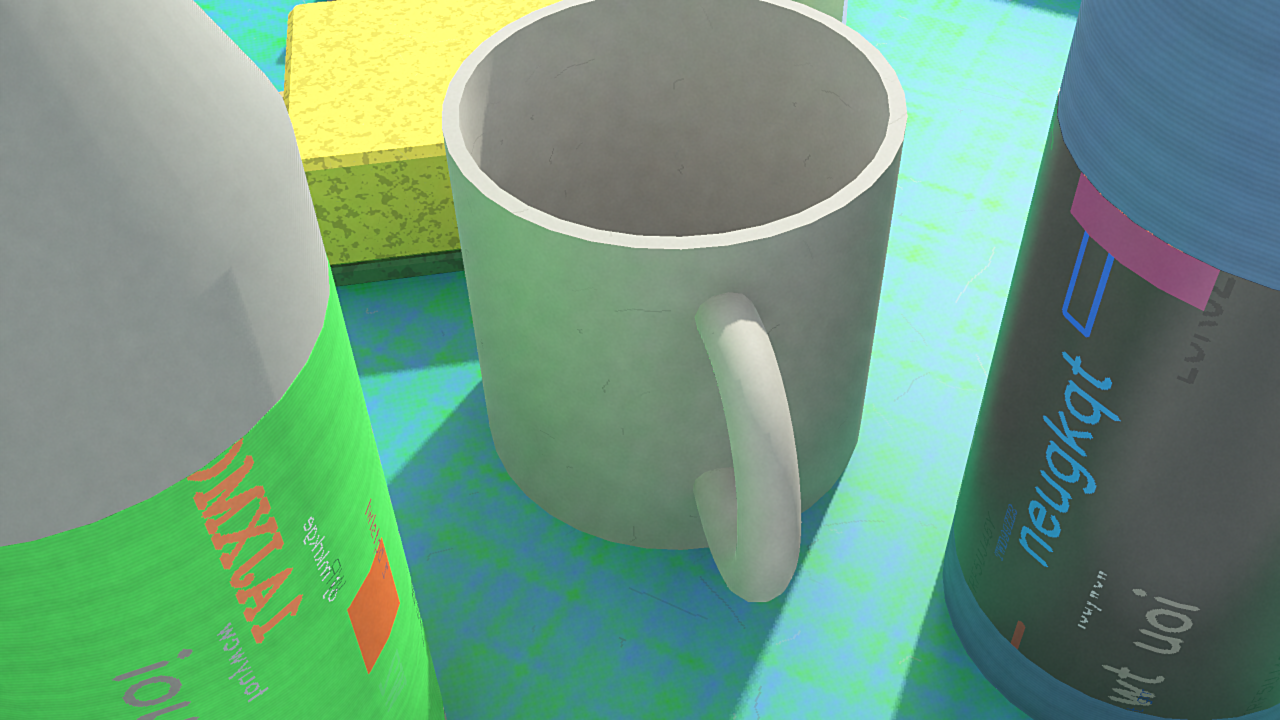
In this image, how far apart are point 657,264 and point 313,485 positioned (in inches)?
3.03

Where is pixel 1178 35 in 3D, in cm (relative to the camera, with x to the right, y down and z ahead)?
(6.1, -3.7, 14.3)

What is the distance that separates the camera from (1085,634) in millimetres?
203

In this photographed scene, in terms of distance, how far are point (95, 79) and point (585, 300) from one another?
110 mm

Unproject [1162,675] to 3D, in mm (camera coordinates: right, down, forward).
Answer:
(83, 50, 201)

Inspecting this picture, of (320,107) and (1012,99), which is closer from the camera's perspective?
(320,107)

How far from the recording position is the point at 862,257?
0.718 ft

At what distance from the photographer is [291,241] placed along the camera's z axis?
12.6cm

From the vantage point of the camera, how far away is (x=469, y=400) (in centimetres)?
28.3

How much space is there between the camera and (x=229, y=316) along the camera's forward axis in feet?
0.39

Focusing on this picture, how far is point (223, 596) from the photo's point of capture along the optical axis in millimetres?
135

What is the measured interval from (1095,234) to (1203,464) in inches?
1.36

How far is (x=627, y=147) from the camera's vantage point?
10.97 inches

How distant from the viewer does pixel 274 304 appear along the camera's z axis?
12.5cm

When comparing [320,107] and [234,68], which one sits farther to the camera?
[320,107]

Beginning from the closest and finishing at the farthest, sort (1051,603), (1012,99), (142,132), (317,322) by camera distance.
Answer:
(142,132), (317,322), (1051,603), (1012,99)

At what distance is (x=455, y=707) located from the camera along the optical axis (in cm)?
23.0

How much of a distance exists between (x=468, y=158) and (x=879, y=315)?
0.401 ft

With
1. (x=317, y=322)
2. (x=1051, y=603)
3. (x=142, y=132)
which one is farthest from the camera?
(x=1051, y=603)

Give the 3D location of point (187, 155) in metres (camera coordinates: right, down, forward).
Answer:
(-0.040, -0.018, 0.113)

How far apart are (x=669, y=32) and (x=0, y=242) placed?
17.7cm

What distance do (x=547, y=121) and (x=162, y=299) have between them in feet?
0.53
